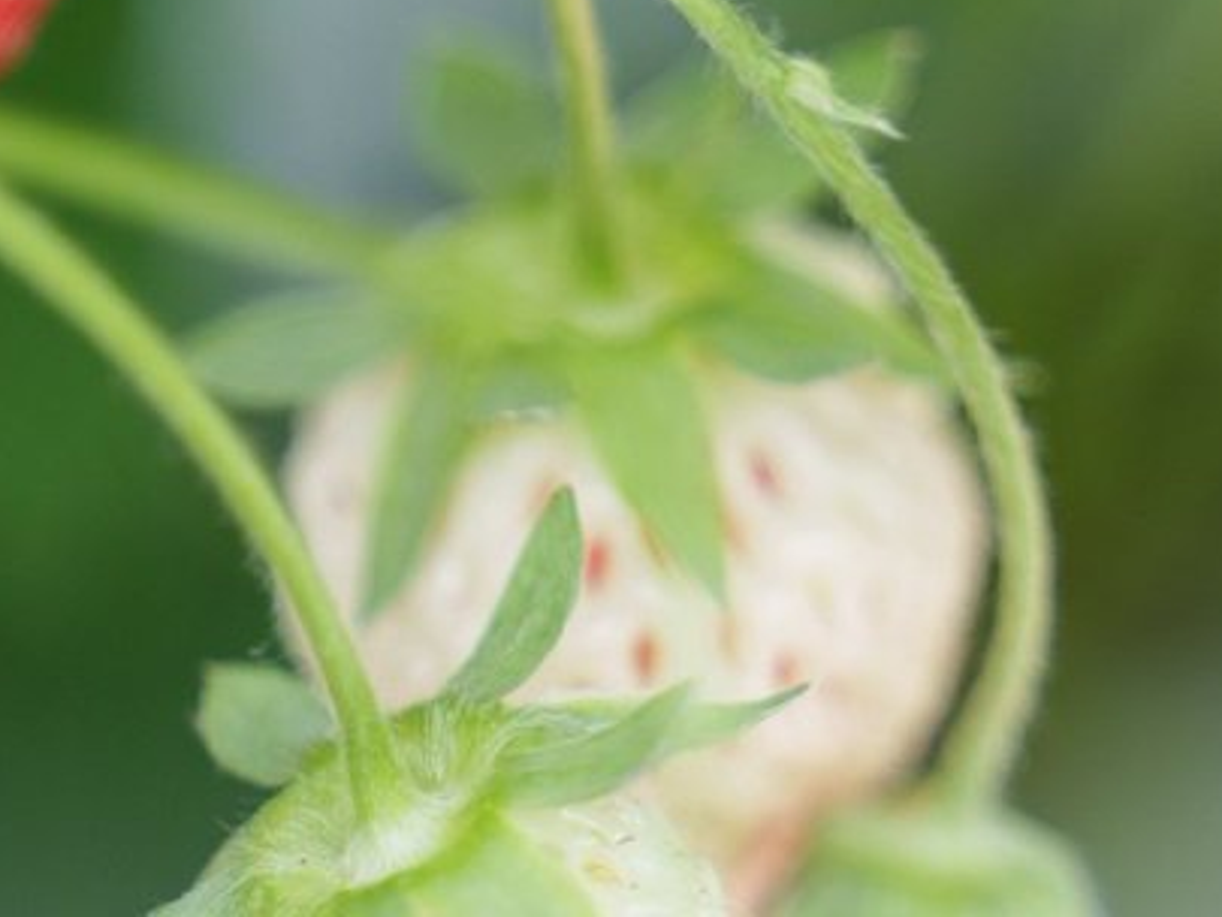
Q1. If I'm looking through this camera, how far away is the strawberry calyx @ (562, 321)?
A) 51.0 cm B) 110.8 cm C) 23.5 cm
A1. C) 23.5 cm

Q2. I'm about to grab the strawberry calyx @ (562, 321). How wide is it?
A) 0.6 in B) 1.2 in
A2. B) 1.2 in

